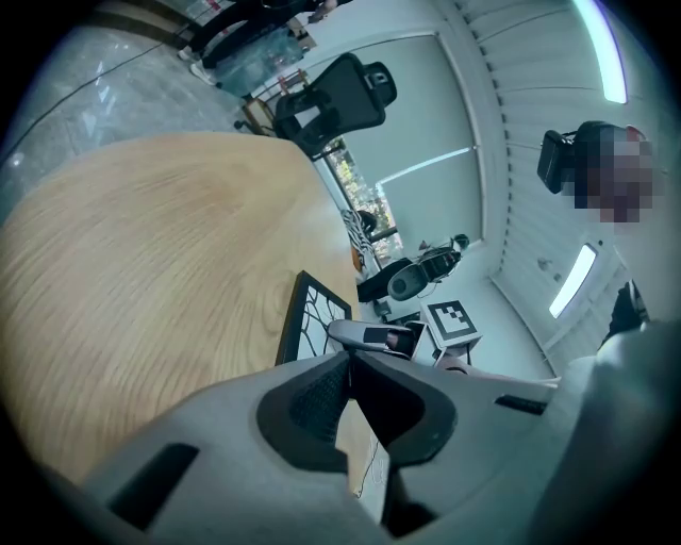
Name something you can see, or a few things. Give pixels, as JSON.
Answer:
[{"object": "black office chair", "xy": [342, 92]}]

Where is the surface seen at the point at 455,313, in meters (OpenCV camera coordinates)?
(0.139, 0.050, 0.172)

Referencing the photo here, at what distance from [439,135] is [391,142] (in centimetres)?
71.1

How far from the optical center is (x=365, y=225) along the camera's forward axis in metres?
2.206

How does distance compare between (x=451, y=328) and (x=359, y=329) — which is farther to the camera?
(x=359, y=329)

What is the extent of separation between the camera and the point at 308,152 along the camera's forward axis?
1.032m

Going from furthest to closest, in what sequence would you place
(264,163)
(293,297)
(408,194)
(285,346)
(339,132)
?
(408,194) > (339,132) > (264,163) > (293,297) > (285,346)

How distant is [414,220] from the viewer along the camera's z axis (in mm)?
2426

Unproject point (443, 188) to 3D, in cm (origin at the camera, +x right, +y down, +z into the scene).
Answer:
(152.0, -129.1, 206.2)

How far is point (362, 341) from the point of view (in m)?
0.208

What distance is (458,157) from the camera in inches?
68.07

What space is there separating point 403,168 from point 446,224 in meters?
1.209

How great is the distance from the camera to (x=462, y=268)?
9.178 feet

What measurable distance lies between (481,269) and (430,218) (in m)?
1.751

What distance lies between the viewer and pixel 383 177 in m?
2.029

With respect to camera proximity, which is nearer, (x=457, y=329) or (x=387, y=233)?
(x=457, y=329)

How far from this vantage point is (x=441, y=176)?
194.4 cm

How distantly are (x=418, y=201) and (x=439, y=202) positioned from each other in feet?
1.215
